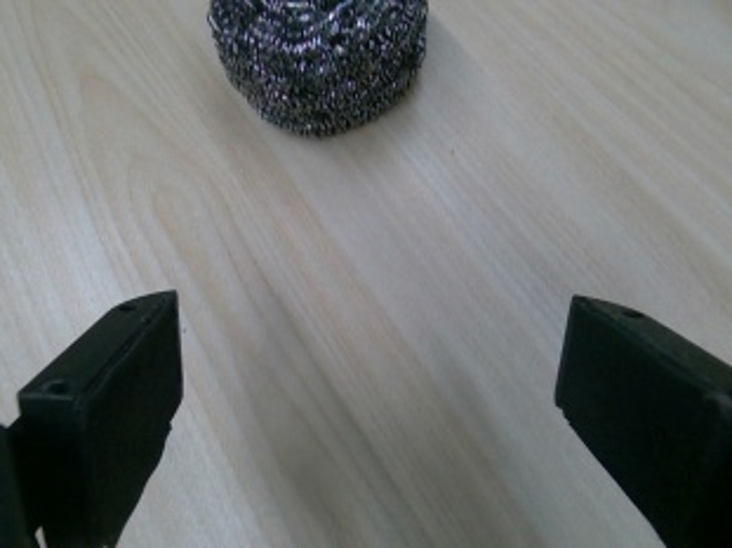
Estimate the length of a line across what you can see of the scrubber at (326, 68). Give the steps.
Actual span: about 5.5 cm
Edges: (224, 68), (420, 68)
Span in the image = 420 - 224 = 196 px
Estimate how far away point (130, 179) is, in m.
0.158
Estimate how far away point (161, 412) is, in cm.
8.5
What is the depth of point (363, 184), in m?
0.151
